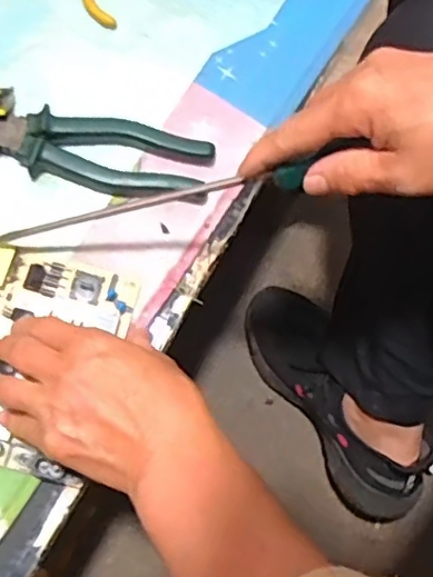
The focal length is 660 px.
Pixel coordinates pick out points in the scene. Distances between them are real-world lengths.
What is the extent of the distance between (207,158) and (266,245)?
290 millimetres

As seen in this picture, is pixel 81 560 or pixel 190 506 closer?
pixel 190 506

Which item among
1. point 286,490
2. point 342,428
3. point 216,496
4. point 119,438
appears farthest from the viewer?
point 286,490

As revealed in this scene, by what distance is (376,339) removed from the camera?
564 millimetres

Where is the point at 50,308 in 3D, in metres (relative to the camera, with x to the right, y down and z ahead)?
(-0.116, 0.014, 0.456)

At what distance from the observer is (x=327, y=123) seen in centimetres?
32.7

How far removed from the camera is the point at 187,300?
18.79 inches

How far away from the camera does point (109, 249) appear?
1.548 feet

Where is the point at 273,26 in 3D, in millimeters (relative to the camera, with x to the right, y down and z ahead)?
(46, -211, 520)

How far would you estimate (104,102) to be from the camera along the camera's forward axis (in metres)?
0.49

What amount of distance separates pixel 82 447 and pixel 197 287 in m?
0.16

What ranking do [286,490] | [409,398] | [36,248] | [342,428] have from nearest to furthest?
[36,248] < [409,398] < [342,428] < [286,490]

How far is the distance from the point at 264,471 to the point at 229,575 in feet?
1.51

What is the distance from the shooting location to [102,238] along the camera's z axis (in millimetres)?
472

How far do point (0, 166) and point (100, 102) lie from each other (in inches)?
3.54

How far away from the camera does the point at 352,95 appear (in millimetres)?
315

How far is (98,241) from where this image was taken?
47.1 centimetres

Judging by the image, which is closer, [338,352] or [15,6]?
[15,6]

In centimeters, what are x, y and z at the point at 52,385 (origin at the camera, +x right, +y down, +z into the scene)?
(-9.3, 5.4, 37.1)

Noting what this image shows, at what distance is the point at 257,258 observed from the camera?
2.504 ft

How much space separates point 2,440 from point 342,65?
1.274ft

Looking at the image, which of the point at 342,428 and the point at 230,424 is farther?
the point at 230,424
